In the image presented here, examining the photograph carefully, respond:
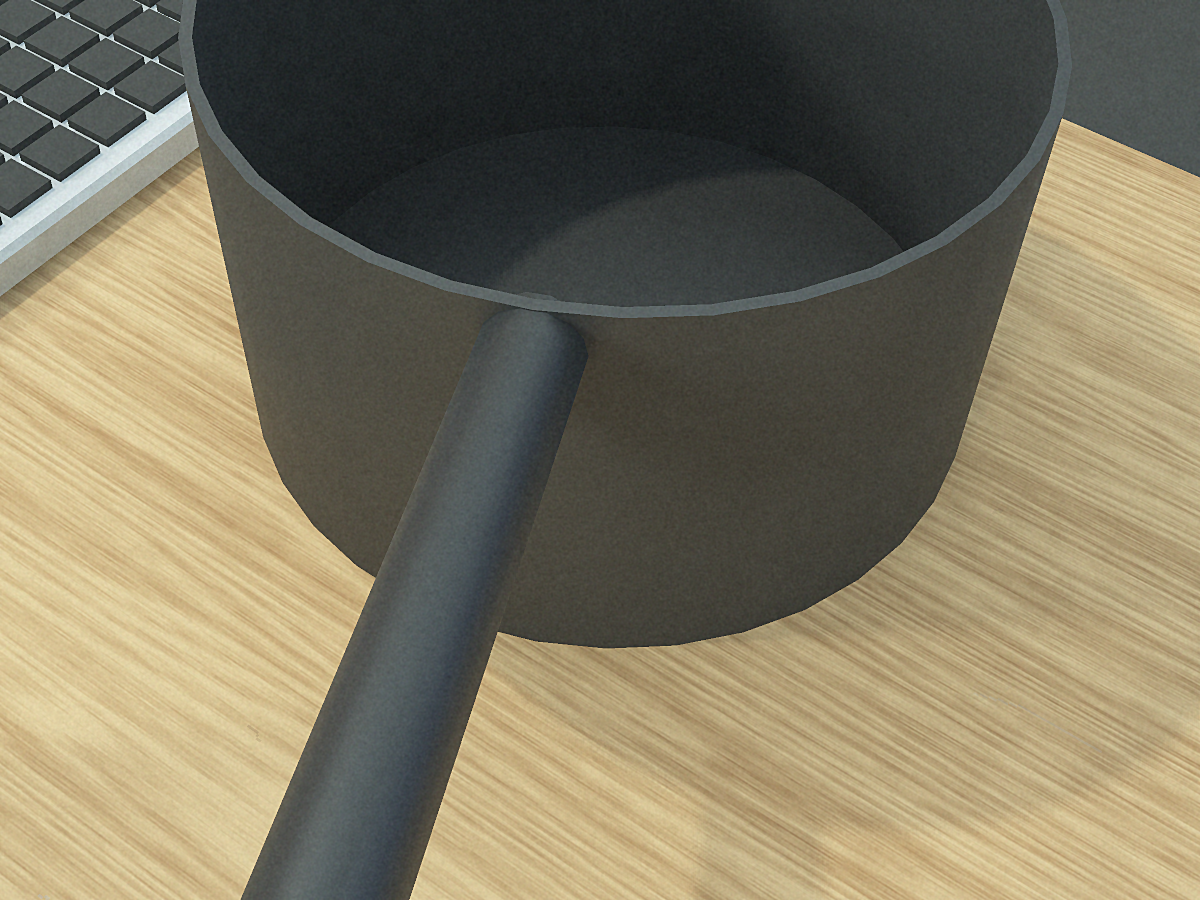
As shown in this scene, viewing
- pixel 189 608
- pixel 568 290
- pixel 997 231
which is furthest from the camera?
pixel 568 290

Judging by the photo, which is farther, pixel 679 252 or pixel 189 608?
pixel 679 252

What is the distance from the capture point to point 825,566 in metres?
0.426

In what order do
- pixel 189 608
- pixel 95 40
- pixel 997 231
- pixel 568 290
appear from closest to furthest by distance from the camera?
1. pixel 997 231
2. pixel 189 608
3. pixel 568 290
4. pixel 95 40

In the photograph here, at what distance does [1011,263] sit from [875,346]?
5.7 cm

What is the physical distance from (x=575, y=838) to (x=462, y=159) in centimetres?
22.8

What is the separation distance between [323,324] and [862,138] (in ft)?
0.663

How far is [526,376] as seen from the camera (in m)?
0.324

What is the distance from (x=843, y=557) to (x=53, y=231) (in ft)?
0.795

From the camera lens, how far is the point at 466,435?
12.17 inches

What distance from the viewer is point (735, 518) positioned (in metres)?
0.394

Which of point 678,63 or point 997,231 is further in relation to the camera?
point 678,63

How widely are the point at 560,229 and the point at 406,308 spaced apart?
0.172 m

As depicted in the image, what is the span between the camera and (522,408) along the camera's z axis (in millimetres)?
317

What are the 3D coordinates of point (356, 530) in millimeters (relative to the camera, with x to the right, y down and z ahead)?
(-59, 19, 429)

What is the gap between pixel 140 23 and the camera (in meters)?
0.556

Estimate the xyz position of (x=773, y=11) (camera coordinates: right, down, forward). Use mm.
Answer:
(49, -124, 505)

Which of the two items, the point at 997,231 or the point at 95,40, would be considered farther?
the point at 95,40

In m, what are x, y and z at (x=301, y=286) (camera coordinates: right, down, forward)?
(-0.062, -0.034, 0.370)

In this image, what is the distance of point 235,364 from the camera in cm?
48.5

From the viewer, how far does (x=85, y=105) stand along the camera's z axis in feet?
1.749

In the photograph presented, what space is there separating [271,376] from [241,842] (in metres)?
0.107

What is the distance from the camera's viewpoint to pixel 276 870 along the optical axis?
23.6 centimetres
